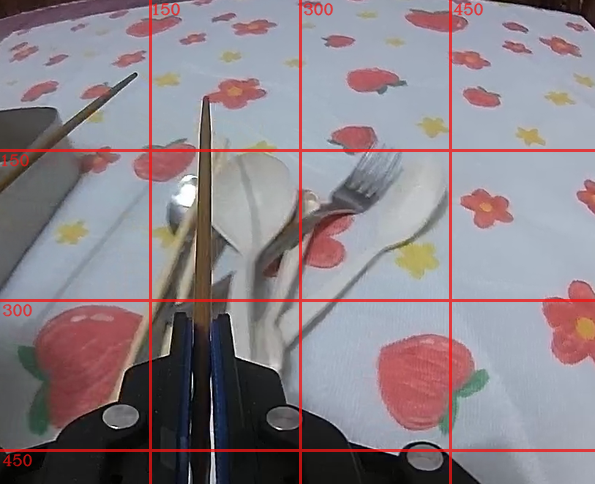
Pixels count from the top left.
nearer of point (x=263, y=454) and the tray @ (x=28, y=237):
point (x=263, y=454)
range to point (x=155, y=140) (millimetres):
349
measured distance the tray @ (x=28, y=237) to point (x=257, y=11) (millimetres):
441
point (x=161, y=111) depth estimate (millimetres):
382
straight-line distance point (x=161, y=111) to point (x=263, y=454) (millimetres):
362
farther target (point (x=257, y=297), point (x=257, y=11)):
point (x=257, y=11)
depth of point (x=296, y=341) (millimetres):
217
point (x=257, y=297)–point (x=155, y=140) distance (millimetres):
186
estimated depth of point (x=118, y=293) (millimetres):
242
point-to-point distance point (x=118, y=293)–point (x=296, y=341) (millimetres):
106
